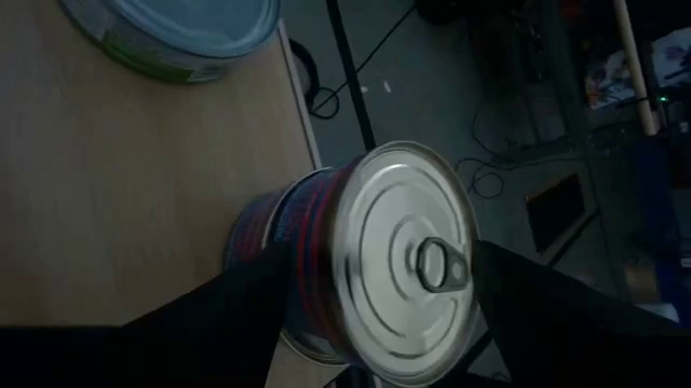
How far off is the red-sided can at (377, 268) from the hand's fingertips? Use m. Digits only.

0.004

